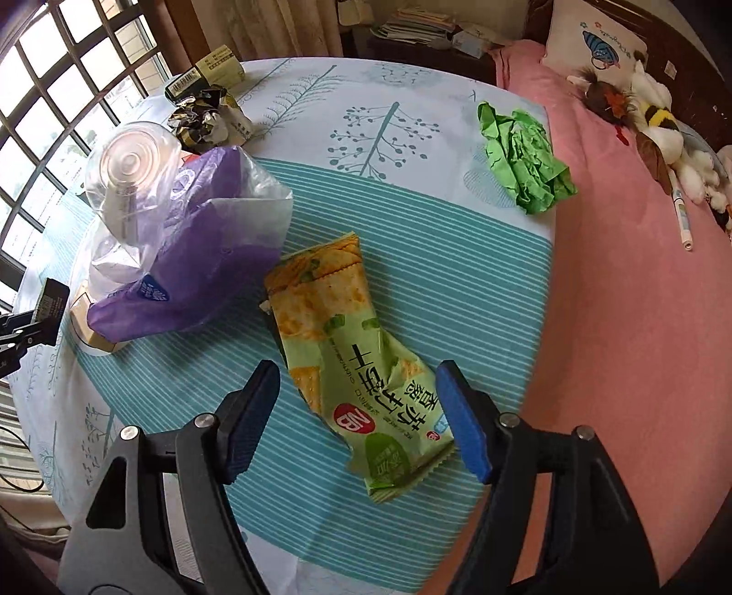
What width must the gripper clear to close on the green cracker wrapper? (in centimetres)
5
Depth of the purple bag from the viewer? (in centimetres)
12
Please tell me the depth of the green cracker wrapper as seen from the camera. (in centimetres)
12
